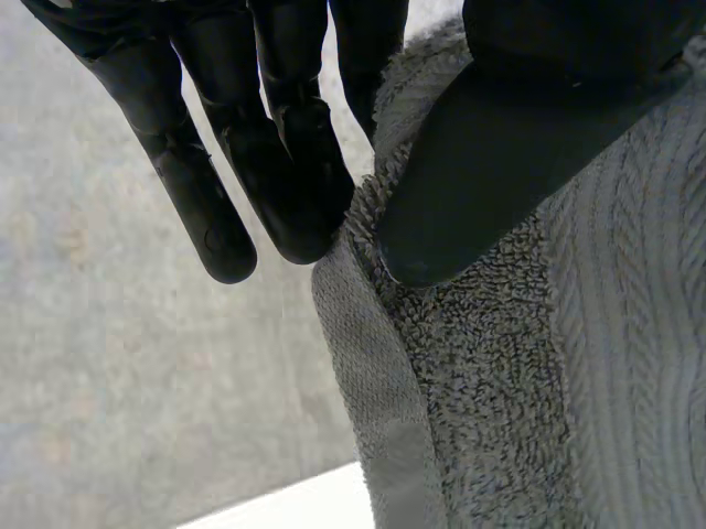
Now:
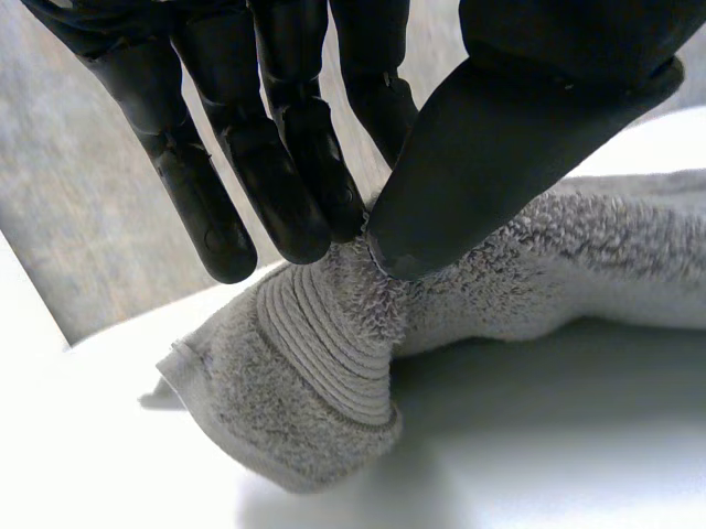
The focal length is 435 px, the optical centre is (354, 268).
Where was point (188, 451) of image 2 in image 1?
out of view
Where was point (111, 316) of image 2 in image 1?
out of view
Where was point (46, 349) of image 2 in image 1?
out of view
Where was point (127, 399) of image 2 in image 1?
out of view
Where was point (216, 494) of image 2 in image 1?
out of view
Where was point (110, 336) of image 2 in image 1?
out of view
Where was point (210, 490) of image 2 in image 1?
out of view
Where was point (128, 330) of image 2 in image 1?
out of view
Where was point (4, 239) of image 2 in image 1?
out of view
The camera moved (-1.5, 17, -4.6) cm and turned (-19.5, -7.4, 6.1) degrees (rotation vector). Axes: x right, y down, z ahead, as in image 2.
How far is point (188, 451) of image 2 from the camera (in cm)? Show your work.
Same point in image 1: out of view, so can't triangulate
Depth by eye ~ 30.0 cm
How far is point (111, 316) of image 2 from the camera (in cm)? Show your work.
Same point in image 1: out of view, so can't triangulate
Depth by eye ~ 70.5 cm
